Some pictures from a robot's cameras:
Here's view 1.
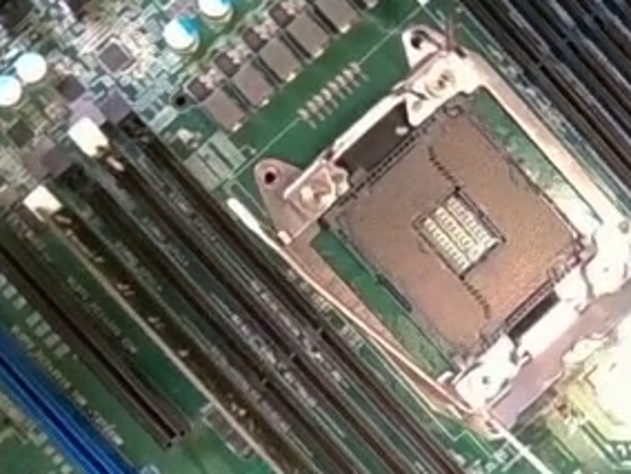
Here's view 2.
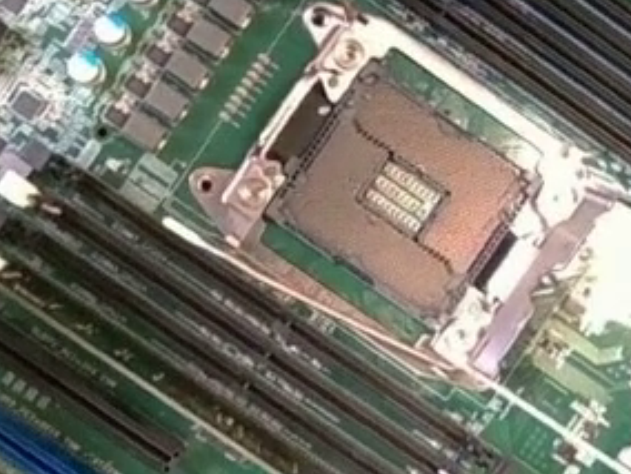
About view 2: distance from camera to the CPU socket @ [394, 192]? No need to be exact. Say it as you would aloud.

Two hundred forty-five millimetres

